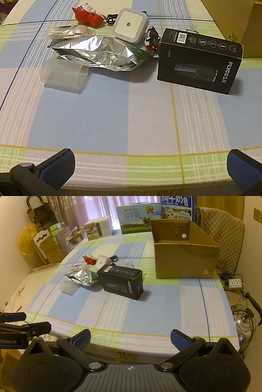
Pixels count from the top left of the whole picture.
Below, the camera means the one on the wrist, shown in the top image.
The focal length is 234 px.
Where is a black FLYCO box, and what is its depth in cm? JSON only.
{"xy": [200, 60], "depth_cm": 34.3}
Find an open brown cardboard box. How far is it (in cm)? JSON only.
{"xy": [261, 20], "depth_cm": 38.2}
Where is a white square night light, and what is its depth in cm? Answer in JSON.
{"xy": [130, 25], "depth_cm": 44.0}
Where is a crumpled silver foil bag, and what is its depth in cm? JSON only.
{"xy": [102, 51], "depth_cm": 38.4}
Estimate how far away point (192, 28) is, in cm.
51.0
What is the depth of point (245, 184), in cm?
11.0
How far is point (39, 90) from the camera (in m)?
0.365
